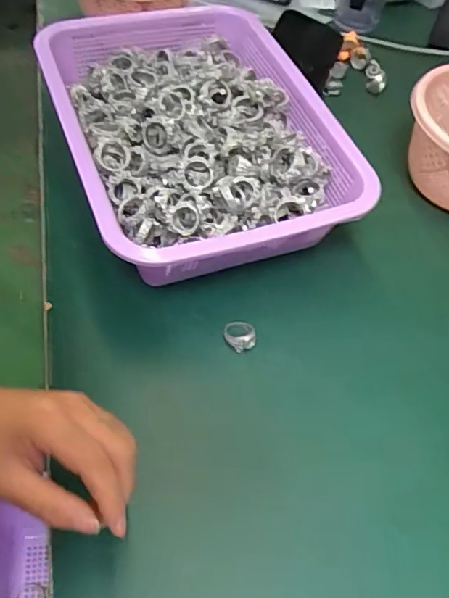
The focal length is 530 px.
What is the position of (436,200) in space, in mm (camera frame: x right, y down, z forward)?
(209, -97, 527)

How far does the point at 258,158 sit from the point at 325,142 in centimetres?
5.9

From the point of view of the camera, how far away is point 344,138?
43.9 centimetres

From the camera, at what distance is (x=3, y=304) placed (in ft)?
4.311

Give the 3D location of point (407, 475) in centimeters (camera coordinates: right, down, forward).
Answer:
(13.7, 13.3, 39.6)

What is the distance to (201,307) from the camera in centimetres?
42.9

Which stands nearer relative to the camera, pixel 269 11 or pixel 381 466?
pixel 381 466

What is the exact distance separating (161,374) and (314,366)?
122 mm

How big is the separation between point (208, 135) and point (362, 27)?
0.379m

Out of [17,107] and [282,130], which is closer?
[282,130]

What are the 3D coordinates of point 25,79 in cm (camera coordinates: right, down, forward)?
(-52.4, -57.9, 139.1)

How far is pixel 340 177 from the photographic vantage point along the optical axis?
17.59 inches

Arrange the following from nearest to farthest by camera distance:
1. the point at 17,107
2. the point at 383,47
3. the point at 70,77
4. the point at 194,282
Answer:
the point at 194,282, the point at 70,77, the point at 383,47, the point at 17,107

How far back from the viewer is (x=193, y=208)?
39.7cm

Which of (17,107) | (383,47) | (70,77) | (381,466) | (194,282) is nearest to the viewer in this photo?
(381,466)

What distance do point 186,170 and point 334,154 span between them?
12.5 cm

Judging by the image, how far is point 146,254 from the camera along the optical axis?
360 millimetres

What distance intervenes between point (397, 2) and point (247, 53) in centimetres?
36.4

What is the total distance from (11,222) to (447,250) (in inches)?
46.79

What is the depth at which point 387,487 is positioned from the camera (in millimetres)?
393

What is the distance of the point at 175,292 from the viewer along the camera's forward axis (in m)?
0.439

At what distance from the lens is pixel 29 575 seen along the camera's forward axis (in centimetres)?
42.5

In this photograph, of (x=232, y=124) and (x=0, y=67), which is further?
(x=0, y=67)
